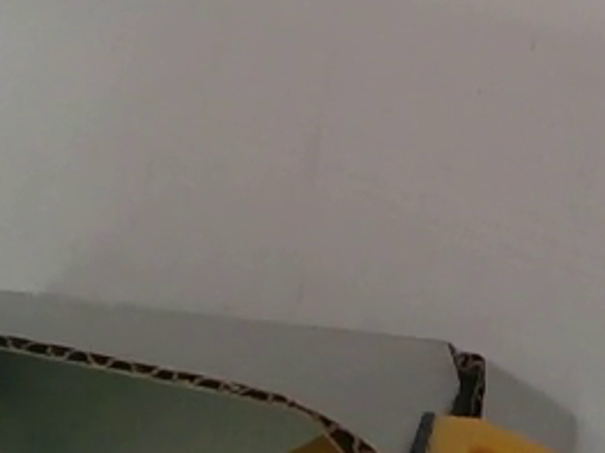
Depth of the spot at pixel (596, 290) from the viewer?
=> I'd estimate 20.3 cm.
What's the straight distance from the spot at pixel (447, 424) over to the spot at pixel (507, 203)?
=> roughly 13.0 cm
How far is the spot at pixel (470, 51) from where the picture was taken?
=> I'd say 22.7 cm.
Estimate the real-world distance between the spot at pixel (173, 95) and the spot at pixel (385, 217).
=> Straight line: 7.3 cm.
Of the two, the spot at pixel (173, 95) and the spot at pixel (447, 424), which is closest to the camera?
=> Going with the spot at pixel (447, 424).
How far would I have to move to get from the spot at pixel (470, 51) to the spot at pixel (596, 290) in a straight line?
=> About 6.9 cm, straight-line.
